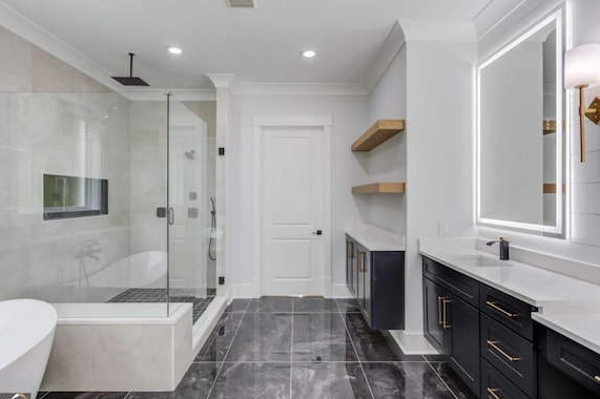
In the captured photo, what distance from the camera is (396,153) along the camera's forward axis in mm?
2793

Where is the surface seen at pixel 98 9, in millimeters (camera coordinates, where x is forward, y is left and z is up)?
(2249, 1566, 1476)

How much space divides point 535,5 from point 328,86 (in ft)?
7.26

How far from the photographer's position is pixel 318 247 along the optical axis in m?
3.94

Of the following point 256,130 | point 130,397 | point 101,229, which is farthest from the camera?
point 256,130

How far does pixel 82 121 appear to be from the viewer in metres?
2.90

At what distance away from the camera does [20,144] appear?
7.88 feet

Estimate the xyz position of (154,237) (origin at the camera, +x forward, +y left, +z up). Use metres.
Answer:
(2.60, 1.27, -0.33)

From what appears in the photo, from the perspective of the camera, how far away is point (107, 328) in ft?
6.70

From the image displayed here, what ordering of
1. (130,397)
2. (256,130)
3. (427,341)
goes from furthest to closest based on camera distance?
(256,130)
(427,341)
(130,397)

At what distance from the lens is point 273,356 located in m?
2.48

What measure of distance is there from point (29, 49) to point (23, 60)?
0.13 meters

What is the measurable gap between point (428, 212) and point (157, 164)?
2429 millimetres

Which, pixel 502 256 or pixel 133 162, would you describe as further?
pixel 133 162

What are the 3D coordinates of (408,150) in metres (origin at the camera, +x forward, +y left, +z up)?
(2.50, -0.93, 0.42)

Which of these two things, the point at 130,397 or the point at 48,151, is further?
the point at 48,151

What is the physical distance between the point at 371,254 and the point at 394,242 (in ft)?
1.25

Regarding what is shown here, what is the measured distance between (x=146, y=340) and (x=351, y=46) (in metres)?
3.00

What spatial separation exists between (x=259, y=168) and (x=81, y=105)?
1948 millimetres

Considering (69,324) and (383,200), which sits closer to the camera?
(69,324)

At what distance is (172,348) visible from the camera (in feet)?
6.74

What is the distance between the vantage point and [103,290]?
8.83 feet

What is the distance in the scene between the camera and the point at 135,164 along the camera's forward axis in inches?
114
